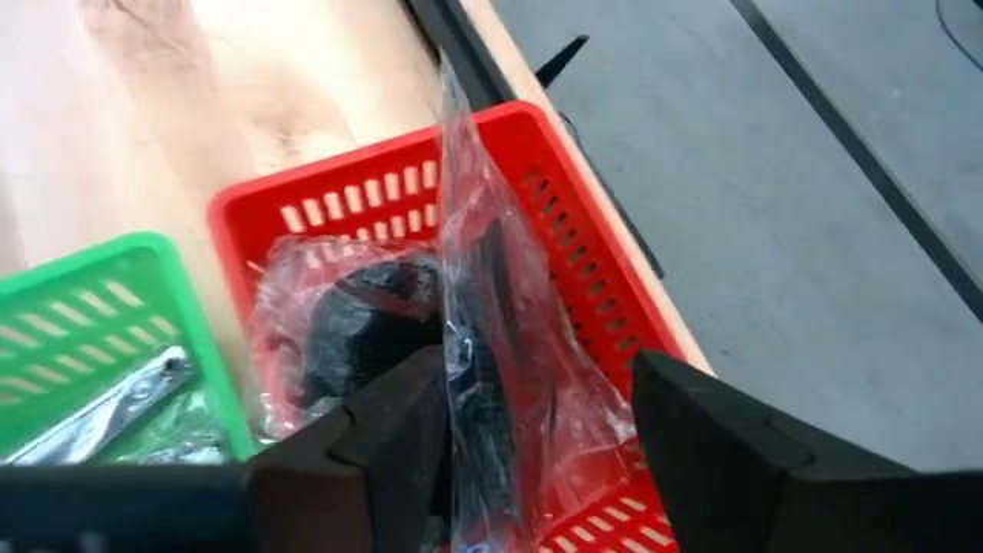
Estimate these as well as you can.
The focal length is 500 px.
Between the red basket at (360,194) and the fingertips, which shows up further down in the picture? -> the fingertips
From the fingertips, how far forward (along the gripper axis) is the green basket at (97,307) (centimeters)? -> approx. 3.8 cm
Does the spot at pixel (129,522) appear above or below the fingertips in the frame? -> below
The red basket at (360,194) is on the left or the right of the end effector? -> left
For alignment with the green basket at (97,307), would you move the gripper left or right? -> left
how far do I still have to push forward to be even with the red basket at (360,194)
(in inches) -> approx. 2.9 in
